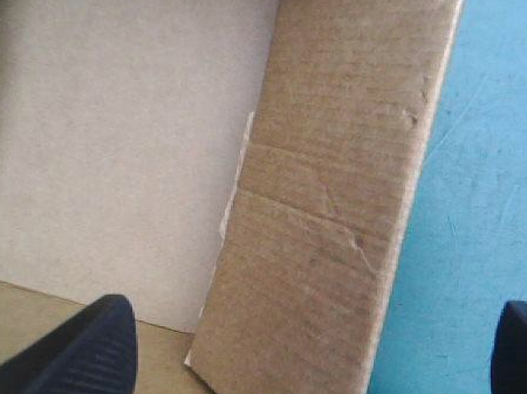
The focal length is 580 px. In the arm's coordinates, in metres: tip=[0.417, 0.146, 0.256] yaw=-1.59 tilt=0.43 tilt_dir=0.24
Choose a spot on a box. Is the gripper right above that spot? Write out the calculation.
Box: at (101, 137)
Where the gripper would land: (336, 293)
Offset right in the image ≈ -0.126 m
Offset up in the image ≈ 0.065 m
Image right, in the arm's axes = (cos(yaw), sin(yaw)) = (cos(-1.59), sin(-1.59)) = (-0.019, -1.000)
Image up, in the arm's axes = (-sin(yaw), cos(yaw)) = (1.000, -0.019)
Move = offset right · image right + offset up · image up = -0.126 · (-0.019, -1.000) + 0.065 · (1.000, -0.019) = (0.067, 0.125) m
New position = tip + move = (0.417, 0.146) + (0.067, 0.125) = (0.484, 0.271) m
Length of the move = √(0.067² + 0.125²) = 0.142 m
Lined up (within 0.02 m)? 0.142 ≥ 0.02, so no
